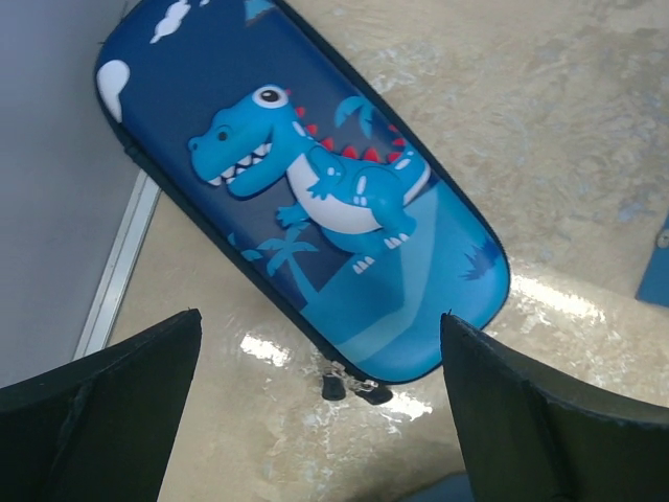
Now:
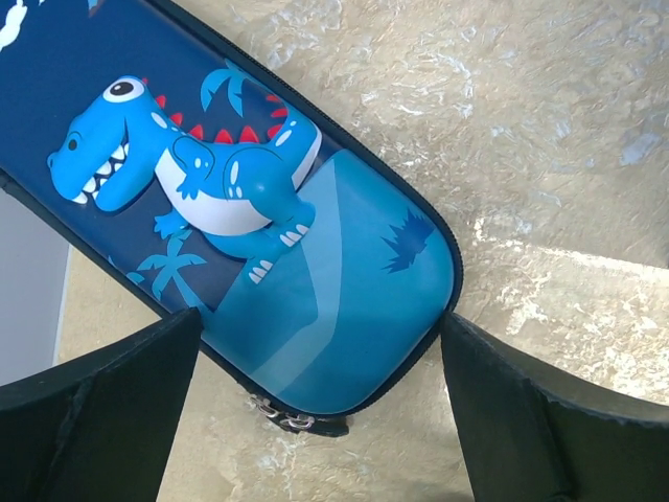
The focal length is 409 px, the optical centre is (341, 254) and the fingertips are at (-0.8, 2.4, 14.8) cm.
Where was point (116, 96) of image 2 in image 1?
[265, 102]
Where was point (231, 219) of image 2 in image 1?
[350, 220]
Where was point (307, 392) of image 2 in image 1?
[384, 362]
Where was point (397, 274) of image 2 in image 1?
[470, 282]
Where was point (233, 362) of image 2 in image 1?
[323, 333]
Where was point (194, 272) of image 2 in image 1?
[307, 257]
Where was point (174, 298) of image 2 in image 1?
[285, 276]
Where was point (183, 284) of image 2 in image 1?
[295, 266]
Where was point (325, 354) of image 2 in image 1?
[404, 334]
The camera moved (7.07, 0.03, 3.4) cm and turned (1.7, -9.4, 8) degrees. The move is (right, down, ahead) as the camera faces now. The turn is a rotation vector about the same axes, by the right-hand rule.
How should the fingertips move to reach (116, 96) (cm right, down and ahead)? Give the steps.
Same point in image 1: (265, 102)
Lens distortion: small
Without the rotation = (265, 102) rotated by (-1.7, 9.4, -8) degrees = (314, 126)
Disparity in x = 314 − 116 = 198 px
Pixels from centre = 314 − 341 = -27 px
Depth = (focal length × move right − pixels from centre × move ahead) / disparity = (409 × 7.07 − (-27) × 3.4) / 198 = (2891.63 − (-91.8)) / 198 = 2983.43 / 198 = 15.1 cm
Right of the camera = (x − centre x) × depth / focal length = (116 − 341) × 15.1 / 409 = -8.3 cm
Down from the camera = (y − centre y) × depth / focal length = (96 − 254) × 15.1 / 409 = -5.8 cm
From the fingertips = (right, down, depth) − fingertips = (-8.3, -5.8, 15.1) − (-0.8, 2.4, 14.8) = (-7.5, -8.2, 0.3) cm
Is that point where the fingertips would close? no
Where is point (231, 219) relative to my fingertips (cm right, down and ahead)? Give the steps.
Same point in image 1: (350, 220)
Lens distortion: small
Without the rotation = (350, 220) rotated by (-1.7, 9.4, -8) degrees = (414, 226)
Disparity in x = 414 − 231 = 183 px
Pixels from centre = 414 − 341 = 73 px
Depth = (focal length × move right − pixels from centre × move ahead) / disparity = (409 × 7.07 − 73 × 3.4) / 183 = (2891.63 − 248.2) / 183 = 2643.43 / 183 = 14.4 cm
Right of the camera = (x − centre x) × depth / focal length = (231 − 341) × 14.4 / 409 = -3.9 cm
Down from the camera = (y − centre y) × depth / focal length = (219 − 254) × 14.4 / 409 = -1.2 cm
From the fingertips = (right, down, depth) − fingertips = (-3.9, -1.2, 14.4) − (-0.8, 2.4, 14.8) = (-3.1, -3.6, -0.4) cm
Is that point where the fingertips would close? no
